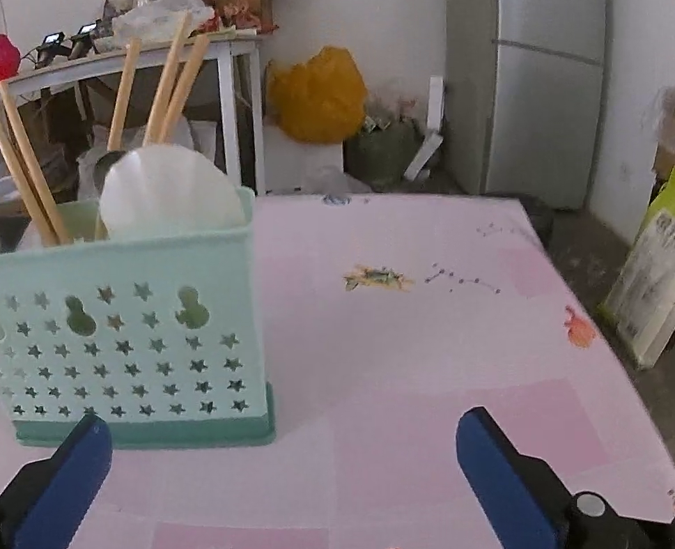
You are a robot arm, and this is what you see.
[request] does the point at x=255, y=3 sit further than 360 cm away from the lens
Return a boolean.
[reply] False
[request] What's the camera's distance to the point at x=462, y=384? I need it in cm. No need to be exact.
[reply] 29 cm
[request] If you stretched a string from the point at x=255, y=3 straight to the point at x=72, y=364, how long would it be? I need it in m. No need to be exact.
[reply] 1.82 m
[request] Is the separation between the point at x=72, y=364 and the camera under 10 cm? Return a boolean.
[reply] False
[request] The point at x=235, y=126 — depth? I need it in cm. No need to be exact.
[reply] 95 cm
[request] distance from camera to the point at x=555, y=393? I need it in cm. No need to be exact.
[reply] 28 cm
